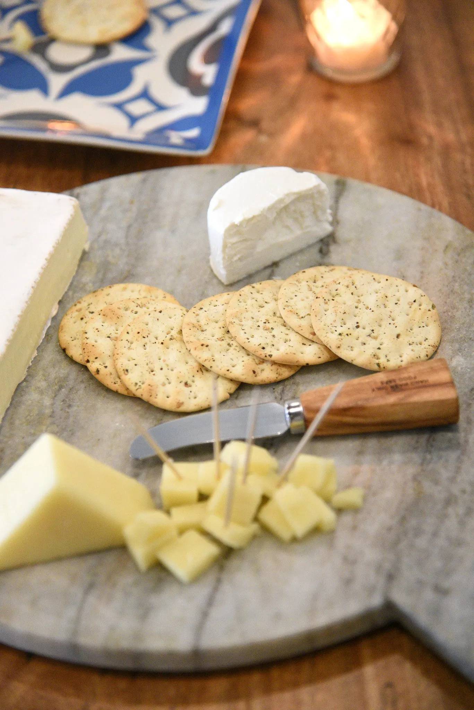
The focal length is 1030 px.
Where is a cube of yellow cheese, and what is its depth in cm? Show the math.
Location: (188, 555)
Edge pixels: (160, 561), (219, 547)
Size in the image = √((219 − 160)² + (561 − 547)²) = 61 px
True size ≈ 2.6 cm
Distance from the camera = focal length × true size ÷ size in the image = 1030 × 2.6 ÷ 61 = 43.9 cm
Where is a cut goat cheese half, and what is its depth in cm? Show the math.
Location: (264, 218)
Edge pixels: (210, 253), (324, 184)
Size in the image = √((324 − 210)² + (253 − 184)²) = 133 px
True size ≈ 7.1 cm
Distance from the camera = focal length × true size ÷ size in the image = 1030 × 7.1 ÷ 133 = 55.0 cm
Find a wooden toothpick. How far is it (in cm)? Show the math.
Location: (216, 426)
Edge pixels: (213, 372), (217, 480)
Size in the image = √((217 − 213)² + (480 − 372)²) = 108 px
True size ≈ 4.7 cm
Distance from the camera = focal length × true size ÷ size in the image = 1030 × 4.7 ÷ 108 = 44.8 cm
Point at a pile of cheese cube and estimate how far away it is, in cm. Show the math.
Location: (234, 509)
Edge pixels: (126, 537), (360, 488)
Size in the image = √((360 − 126)² + (537 − 488)²) = 239 px
True size ≈ 10.3 cm
Distance from the camera = focal length × true size ÷ size in the image = 1030 × 10.3 ÷ 239 = 44.4 cm
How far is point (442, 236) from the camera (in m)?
0.562
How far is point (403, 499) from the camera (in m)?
0.459
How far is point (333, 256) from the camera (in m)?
0.568
